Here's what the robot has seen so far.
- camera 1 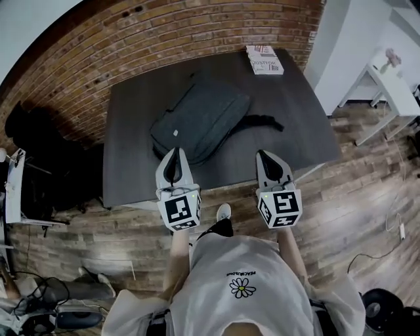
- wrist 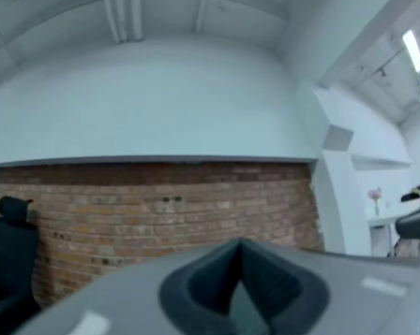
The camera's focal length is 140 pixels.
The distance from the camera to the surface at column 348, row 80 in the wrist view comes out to 1612 mm.
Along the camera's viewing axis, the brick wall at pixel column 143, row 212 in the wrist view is 777 mm out.
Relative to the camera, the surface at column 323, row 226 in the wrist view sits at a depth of 829 mm.
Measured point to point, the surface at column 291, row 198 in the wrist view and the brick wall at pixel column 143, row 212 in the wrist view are 997 mm apart.
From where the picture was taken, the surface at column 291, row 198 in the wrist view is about 914 mm away.
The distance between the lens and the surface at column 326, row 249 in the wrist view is 765 mm.
